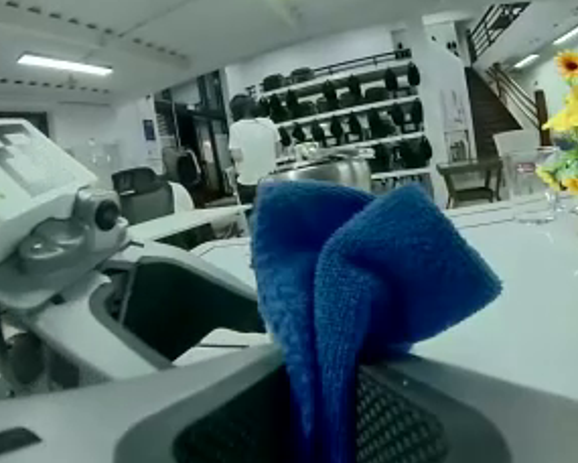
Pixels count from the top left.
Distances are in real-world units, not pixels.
range the spot at (416, 104) to the spot at (574, 39): 366 centimetres
range the spot at (138, 187) to the spot at (368, 118): 251 centimetres
range the spot at (92, 94) to the spot at (570, 43): 778 centimetres
distance camera to the spot at (368, 118): 323 centimetres
viewer distance to the spot at (138, 187): 190 centimetres
depth at the spot at (92, 94): 403 centimetres
camera depth of the spot at (187, 59): 386 centimetres
